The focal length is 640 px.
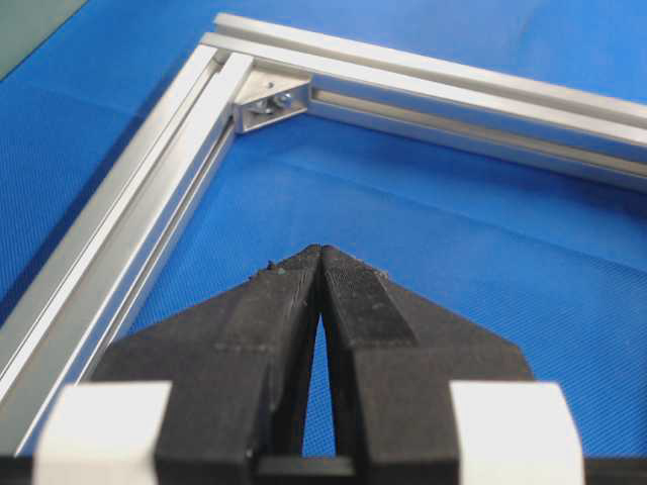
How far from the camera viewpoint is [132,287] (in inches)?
9.59

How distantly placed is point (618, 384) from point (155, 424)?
0.735ft

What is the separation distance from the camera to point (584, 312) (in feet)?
0.853

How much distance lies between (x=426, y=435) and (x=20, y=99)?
31.8 centimetres

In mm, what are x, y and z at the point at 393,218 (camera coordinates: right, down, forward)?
(36, -9, 286)

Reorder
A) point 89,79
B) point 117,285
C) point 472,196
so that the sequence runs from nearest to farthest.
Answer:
point 117,285 < point 472,196 < point 89,79

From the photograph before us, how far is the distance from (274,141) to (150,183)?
0.247 feet

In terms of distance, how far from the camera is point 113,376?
7.0 cm

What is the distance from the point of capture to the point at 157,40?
1.173 ft

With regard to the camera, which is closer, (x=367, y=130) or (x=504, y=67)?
(x=367, y=130)

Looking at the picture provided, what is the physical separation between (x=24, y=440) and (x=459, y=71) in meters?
0.239

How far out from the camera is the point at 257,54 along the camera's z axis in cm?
31.1

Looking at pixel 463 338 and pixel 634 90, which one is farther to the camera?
pixel 634 90

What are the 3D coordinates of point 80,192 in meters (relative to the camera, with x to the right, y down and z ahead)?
(-0.103, -0.020, 0.286)

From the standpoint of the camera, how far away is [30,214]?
27.7 centimetres

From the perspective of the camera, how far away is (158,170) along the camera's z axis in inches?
10.37

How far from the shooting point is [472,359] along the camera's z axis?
7.2 centimetres

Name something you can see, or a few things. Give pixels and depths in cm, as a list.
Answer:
- corner bracket (271, 96): 30.3 cm
